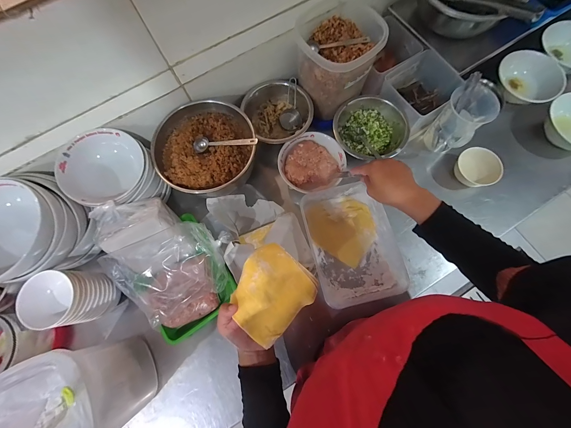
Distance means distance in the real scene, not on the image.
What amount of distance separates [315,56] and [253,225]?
36.7 cm

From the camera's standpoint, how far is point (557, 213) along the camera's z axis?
4.368 feet

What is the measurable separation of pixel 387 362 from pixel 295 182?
1.357ft

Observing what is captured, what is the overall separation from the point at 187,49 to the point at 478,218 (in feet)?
2.414

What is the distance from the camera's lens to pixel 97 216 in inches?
16.79

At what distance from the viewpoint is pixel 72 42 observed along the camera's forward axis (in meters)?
0.395

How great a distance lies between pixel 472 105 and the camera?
57.7cm

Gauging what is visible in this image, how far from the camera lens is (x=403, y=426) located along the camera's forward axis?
171 mm

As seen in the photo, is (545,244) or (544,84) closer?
(544,84)

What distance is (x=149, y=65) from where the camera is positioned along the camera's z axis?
47.9 cm

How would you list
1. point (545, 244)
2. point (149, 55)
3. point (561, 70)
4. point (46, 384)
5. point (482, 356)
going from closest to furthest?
point (482, 356), point (46, 384), point (149, 55), point (561, 70), point (545, 244)

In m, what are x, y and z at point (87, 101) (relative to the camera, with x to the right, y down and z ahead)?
(-0.386, -0.219, 0.473)

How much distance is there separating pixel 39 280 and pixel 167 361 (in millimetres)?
279

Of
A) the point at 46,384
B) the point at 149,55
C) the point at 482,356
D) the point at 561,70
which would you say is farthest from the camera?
the point at 561,70

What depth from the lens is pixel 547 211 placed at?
4.364 ft

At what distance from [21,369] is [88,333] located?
24.2 centimetres

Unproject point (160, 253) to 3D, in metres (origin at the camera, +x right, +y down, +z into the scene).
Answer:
(-0.244, 0.078, 0.473)

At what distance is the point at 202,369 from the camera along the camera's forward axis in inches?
19.41

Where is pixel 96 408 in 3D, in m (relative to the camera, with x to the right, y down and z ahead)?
(-0.262, 0.270, 0.336)

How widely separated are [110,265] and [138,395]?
0.760 feet

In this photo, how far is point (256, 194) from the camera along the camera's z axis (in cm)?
58.6

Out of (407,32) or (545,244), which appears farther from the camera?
(545,244)

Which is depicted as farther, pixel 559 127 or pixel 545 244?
pixel 545 244
